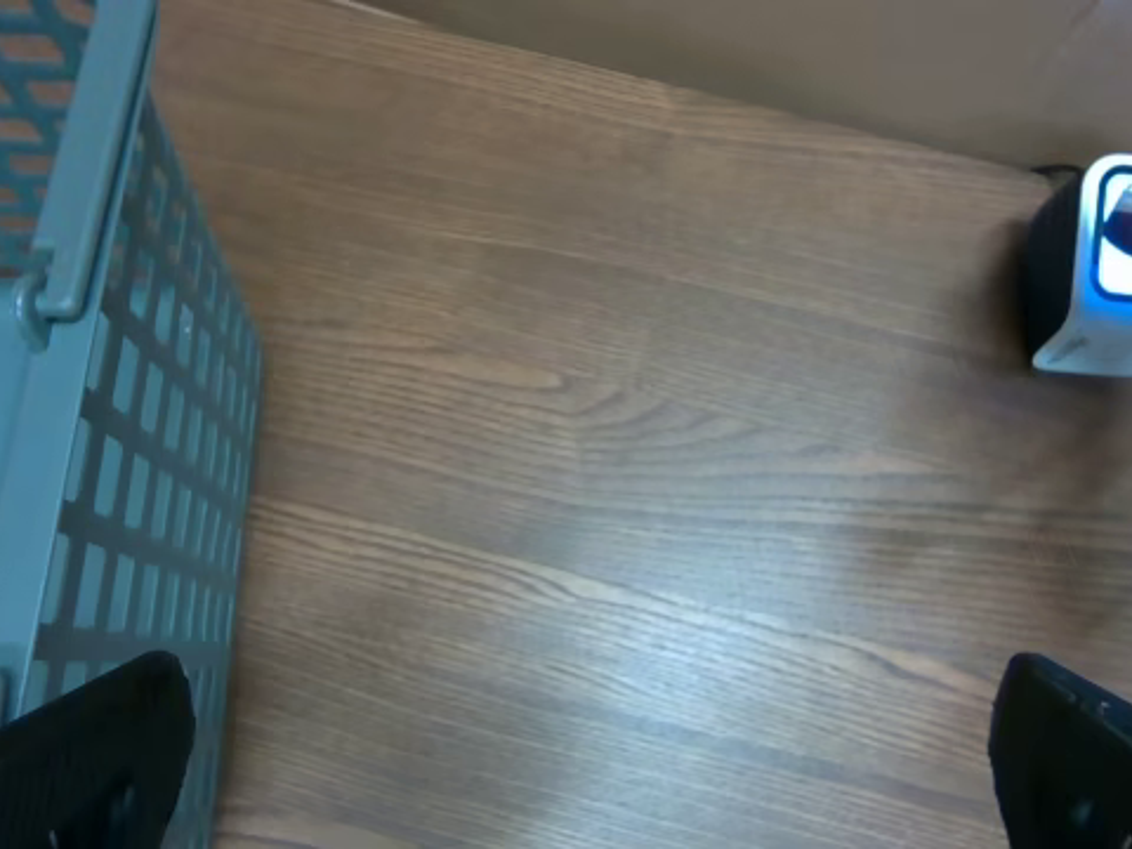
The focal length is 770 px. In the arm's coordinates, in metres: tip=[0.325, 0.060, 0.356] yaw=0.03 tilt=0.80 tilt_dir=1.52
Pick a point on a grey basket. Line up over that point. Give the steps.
Grey basket: at (43, 352)
Where the gripper would land: (520, 694)
Error right in the picture ≈ -0.138 m
Error up in the picture ≈ 0.086 m
Picture right, in the arm's axes = (cos(yaw), sin(yaw)) = (cos(0.03), sin(0.03)) = (1.000, 0.030)
Picture up, in the arm's axes = (-sin(yaw), cos(yaw)) = (-0.030, 1.000)
Move = error right · picture right + error up · picture up = -0.138 · (1.000, 0.030) + 0.086 · (-0.030, 1.000) = (-0.141, 0.082) m
New position = tip + move = (0.325, 0.060) + (-0.141, 0.082) = (0.184, 0.142) m
Length of the move = √((-0.141)² + 0.082²) = 0.163 m
Already lined up (within 0.02 m)? 0.163 ≥ 0.02, so no
